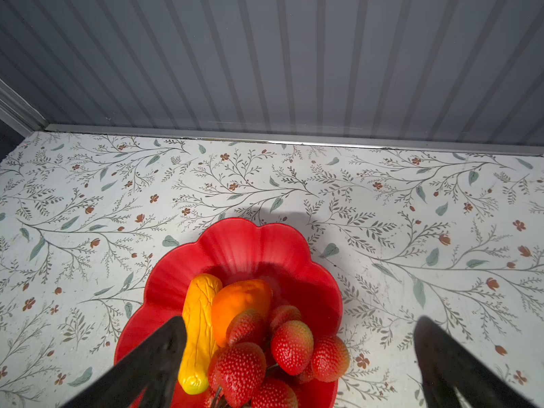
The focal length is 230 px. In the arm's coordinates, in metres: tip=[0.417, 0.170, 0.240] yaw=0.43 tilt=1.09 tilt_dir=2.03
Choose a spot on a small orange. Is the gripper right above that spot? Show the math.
Small orange: pixel (245, 295)
Spot straight below the gripper: (308, 352)
Gap right in the picture ≈ -0.070 m
Gap up in the picture ≈ 0.054 m
Picture right, in the arm's axes = (cos(yaw), sin(yaw)) = (cos(0.43), sin(0.43)) = (0.909, 0.417)
Picture up, in the arm's axes = (-sin(yaw), cos(yaw)) = (-0.417, 0.909)
Move = gap right * picture right + gap up * picture up = -0.070 * (0.909, 0.417) + 0.054 * (-0.417, 0.909) = (-0.086, 0.020) m
Goal = tip + move = (0.417, 0.170) + (-0.086, 0.020) = (0.331, 0.190) m
Distance to move = sqrt((-0.086)^2 + 0.020^2) = 0.088 m
Lined up (within 0.02 m)? 0.088 >= 0.02, so no
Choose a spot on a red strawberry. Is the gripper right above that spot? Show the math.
Red strawberry: pixel (293, 343)
Spot straight below the gripper: (308, 352)
Gap right in the picture ≈ -0.013 m
Gap up in the picture ≈ 0.006 m
Picture right, in the arm's axes = (cos(yaw), sin(yaw)) = (cos(0.43), sin(0.43)) = (0.909, 0.417)
Picture up, in the arm's axes = (-sin(yaw), cos(yaw)) = (-0.417, 0.909)
Move = gap right * picture right + gap up * picture up = -0.013 * (0.909, 0.417) + 0.006 * (-0.417, 0.909) = (-0.014, 0.000) m
Goal = tip + move = (0.417, 0.170) + (-0.014, 0.000) = (0.403, 0.170) m
Distance to move = sqrt((-0.014)^2 + 0.000^2) = 0.014 m
Lined up (within 0.02 m)? 0.014 < 0.02, so yes
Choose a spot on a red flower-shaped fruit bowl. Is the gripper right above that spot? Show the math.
Red flower-shaped fruit bowl: pixel (238, 251)
Spot straight below the gripper: (308, 352)
Gap right in the picture ≈ -0.101 m
Gap up in the picture ≈ 0.123 m
Picture right, in the arm's axes = (cos(yaw), sin(yaw)) = (cos(0.43), sin(0.43)) = (0.909, 0.417)
Picture up, in the arm's axes = (-sin(yaw), cos(yaw)) = (-0.417, 0.909)
Move = gap right * picture right + gap up * picture up = -0.101 * (0.909, 0.417) + 0.123 * (-0.417, 0.909) = (-0.143, 0.070) m
Goal = tip + move = (0.417, 0.170) + (-0.143, 0.070) = (0.274, 0.240) m
Distance to move = sqrt((-0.143)^2 + 0.070^2) = 0.159 m
Lined up (within 0.02 m)? 0.159 >= 0.02, so no
